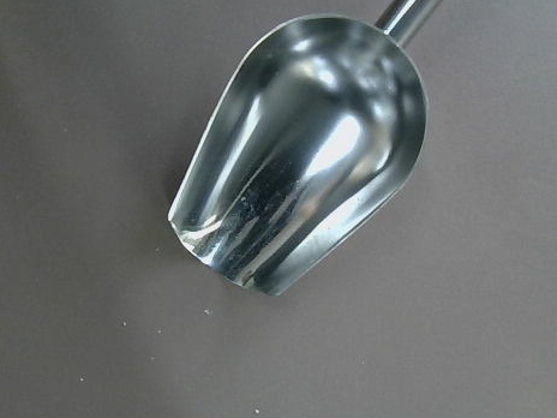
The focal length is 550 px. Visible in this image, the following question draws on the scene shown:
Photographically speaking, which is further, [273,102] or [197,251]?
[197,251]

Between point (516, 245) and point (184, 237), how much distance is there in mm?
188

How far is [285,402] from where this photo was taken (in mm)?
310

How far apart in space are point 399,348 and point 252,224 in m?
0.113

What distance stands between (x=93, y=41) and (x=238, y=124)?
9.2cm

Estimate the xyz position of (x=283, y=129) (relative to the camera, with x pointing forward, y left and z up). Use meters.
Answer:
(0.272, -0.003, 0.039)

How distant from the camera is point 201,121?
300 millimetres

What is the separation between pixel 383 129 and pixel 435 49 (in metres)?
0.067

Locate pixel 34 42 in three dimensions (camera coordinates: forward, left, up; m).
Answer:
(0.294, 0.124, 0.085)

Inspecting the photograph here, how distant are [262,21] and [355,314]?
0.551ft

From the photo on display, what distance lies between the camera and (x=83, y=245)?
30.0 cm

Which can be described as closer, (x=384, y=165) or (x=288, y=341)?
(x=384, y=165)

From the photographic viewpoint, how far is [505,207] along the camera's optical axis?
1.021ft

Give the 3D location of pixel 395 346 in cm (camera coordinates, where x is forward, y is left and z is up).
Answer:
(31.2, -6.7, -7.9)

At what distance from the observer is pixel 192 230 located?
285 mm

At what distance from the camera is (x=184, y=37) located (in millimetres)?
297

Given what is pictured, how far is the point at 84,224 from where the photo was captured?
0.299 m

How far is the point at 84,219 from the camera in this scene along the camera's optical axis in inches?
11.78

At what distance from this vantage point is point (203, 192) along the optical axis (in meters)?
0.279

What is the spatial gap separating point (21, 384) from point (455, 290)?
242mm

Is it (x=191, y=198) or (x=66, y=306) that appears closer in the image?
(x=191, y=198)
